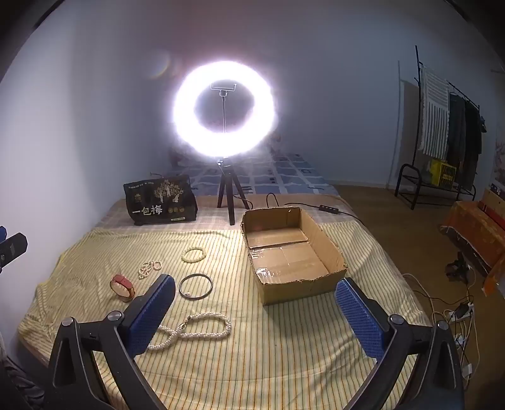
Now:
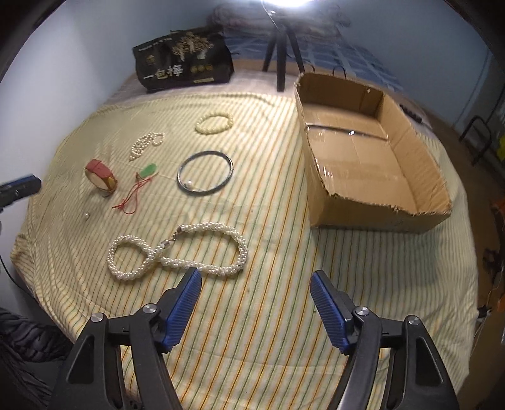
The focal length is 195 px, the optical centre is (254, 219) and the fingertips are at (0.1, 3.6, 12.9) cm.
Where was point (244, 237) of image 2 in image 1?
[227, 317]
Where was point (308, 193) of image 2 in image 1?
[258, 289]
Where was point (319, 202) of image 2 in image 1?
[261, 291]
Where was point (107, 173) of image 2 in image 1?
[130, 286]
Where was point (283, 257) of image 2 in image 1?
[251, 323]
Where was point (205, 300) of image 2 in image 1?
[212, 352]
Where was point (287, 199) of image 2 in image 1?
[247, 294]
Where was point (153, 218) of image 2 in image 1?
[169, 314]
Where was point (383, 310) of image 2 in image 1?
[320, 336]
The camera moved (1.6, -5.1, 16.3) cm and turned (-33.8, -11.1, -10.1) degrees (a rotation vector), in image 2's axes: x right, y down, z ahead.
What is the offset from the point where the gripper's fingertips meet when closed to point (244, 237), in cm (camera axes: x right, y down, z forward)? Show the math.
Match in image 1: (227, 317)
Lens distortion: too large to triangulate
Depth by eye ~ 19.3 cm
Right of the camera = (x - centre x) * depth / focal length = (244 - 254) * 19.3 / 195 = -1.0 cm
Down from the camera = (y - centre y) * depth / focal length = (237 - 219) * 19.3 / 195 = 1.8 cm
Offset = (right, down, depth) - fingertips = (-1.0, 1.8, 19.3) - (0.1, 3.6, 12.9) = (-1.1, -1.8, 6.4) cm
Would the fingertips close on that exact spot? no
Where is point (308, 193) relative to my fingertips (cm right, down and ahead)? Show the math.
Match in image 1: (258, 289)
Lens distortion: too large to triangulate
Depth by eye ~ 20.4 cm
Right of the camera ~ 5.9 cm
Down from the camera ~ -2.8 cm
Offset = (right, down, depth) - fingertips = (5.9, -2.8, 20.4) - (0.1, 3.6, 12.9) = (5.8, -6.4, 7.5) cm
Would the fingertips close on that exact spot? no
